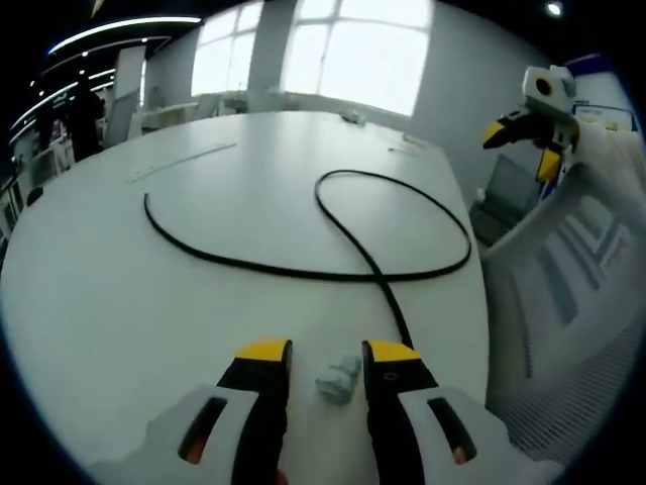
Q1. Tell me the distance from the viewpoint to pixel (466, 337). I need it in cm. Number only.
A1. 15.4

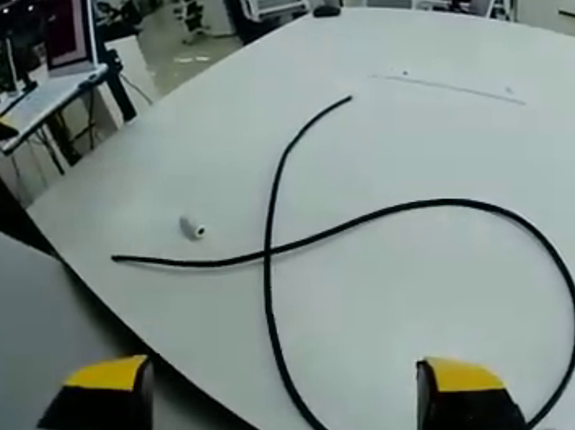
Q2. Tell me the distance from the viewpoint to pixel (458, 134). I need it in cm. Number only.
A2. 41.8

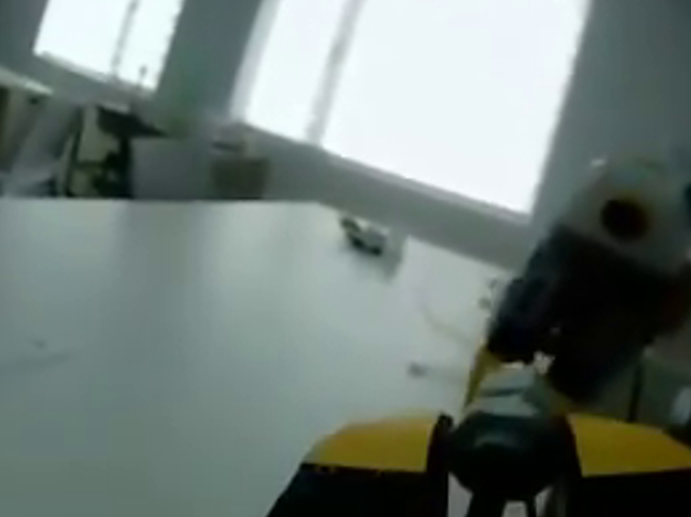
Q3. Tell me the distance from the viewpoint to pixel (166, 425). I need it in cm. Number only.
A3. 60.1

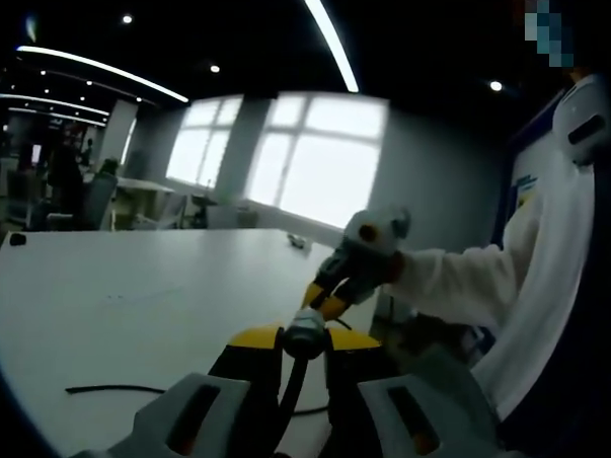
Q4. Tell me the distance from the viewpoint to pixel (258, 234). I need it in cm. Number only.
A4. 174.9

